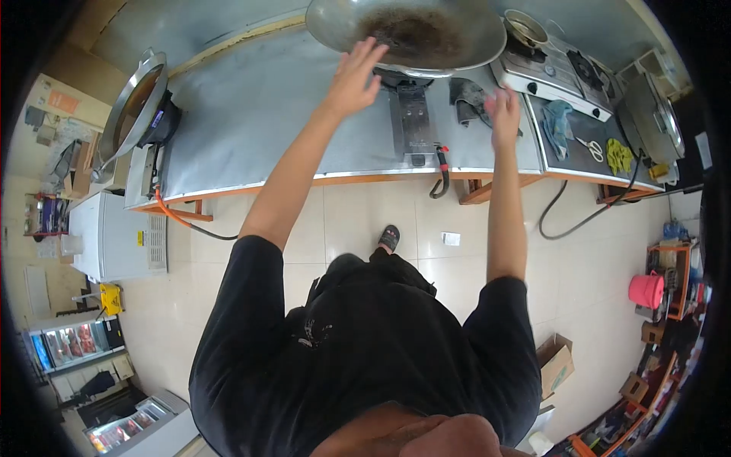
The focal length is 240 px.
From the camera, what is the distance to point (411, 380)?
0.704ft

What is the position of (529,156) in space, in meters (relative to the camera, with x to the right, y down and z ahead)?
(0.568, -0.235, 0.615)

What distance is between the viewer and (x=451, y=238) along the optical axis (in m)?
1.44

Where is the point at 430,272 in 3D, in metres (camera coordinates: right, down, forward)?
(0.466, 0.303, 1.506)

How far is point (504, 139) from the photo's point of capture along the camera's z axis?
37.7 centimetres

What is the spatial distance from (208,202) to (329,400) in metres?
1.94

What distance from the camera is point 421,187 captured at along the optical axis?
4.701 feet

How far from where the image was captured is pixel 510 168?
1.226ft

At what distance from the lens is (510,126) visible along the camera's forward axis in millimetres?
368

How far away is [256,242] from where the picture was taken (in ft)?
1.00

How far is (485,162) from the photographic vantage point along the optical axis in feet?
2.18

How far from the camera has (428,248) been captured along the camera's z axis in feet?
4.76

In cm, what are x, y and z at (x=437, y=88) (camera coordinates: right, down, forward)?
(26.8, -47.8, 68.3)

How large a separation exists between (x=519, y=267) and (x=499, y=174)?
0.598ft

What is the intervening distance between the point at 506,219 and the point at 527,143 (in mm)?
472
